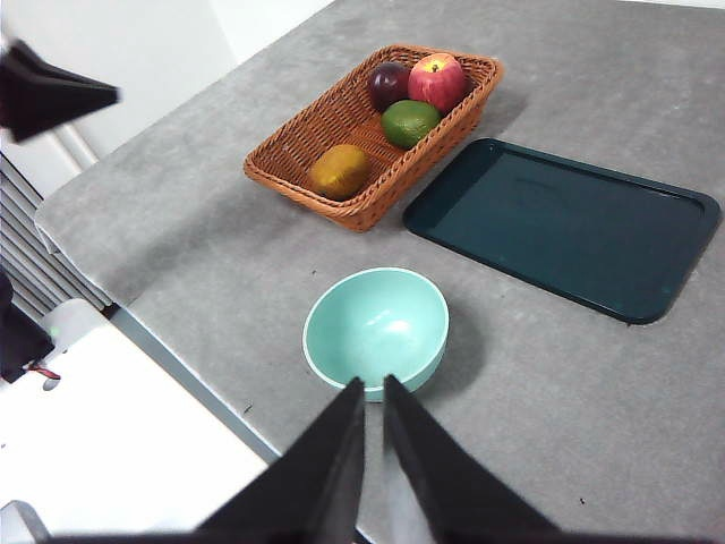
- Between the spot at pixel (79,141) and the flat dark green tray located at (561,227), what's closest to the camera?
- the flat dark green tray located at (561,227)
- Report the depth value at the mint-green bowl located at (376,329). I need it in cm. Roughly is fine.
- 45 cm
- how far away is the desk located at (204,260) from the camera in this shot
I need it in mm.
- 593 mm
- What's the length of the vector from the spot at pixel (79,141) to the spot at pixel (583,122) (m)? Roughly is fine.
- 1.30 m
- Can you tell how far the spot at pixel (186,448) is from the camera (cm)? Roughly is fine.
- 44 cm
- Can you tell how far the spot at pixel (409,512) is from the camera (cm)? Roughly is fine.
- 9 cm
